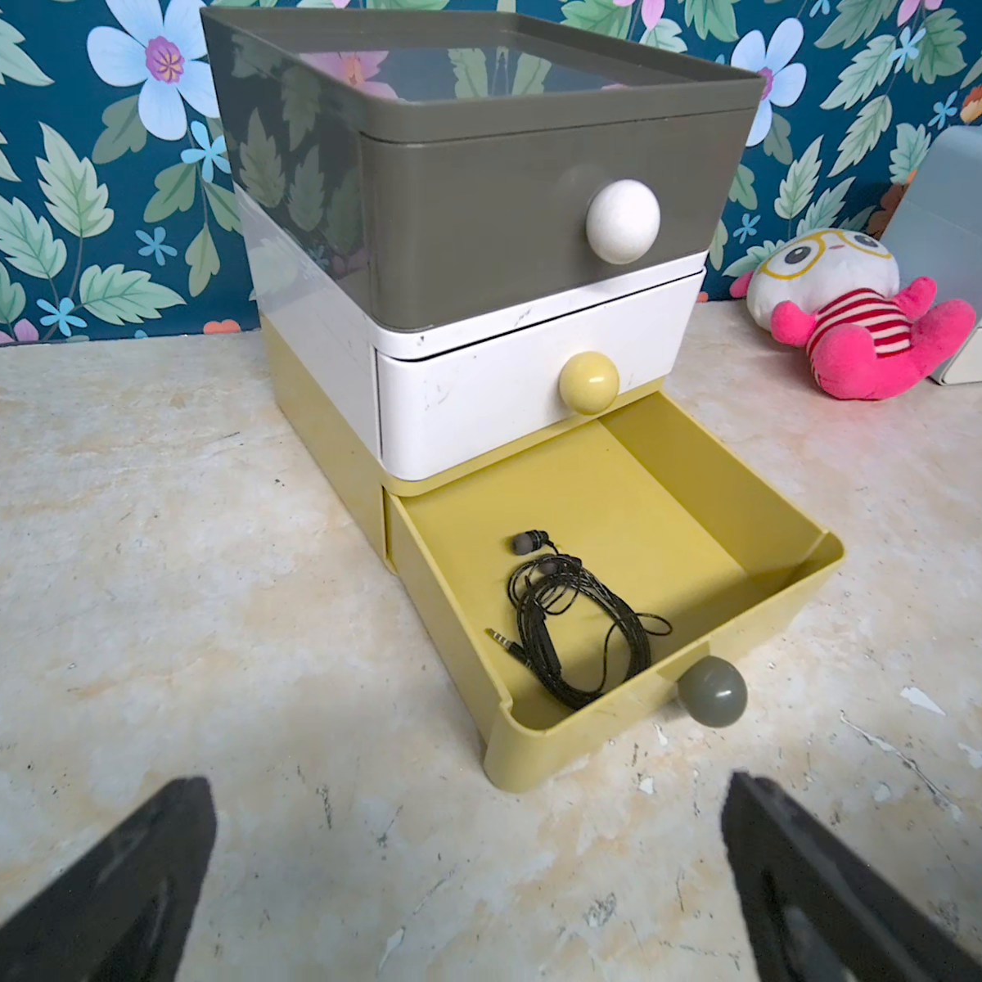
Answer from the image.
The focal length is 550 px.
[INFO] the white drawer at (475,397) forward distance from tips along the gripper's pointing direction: 7.0 in
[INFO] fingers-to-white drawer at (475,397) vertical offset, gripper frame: up: 0.5 in
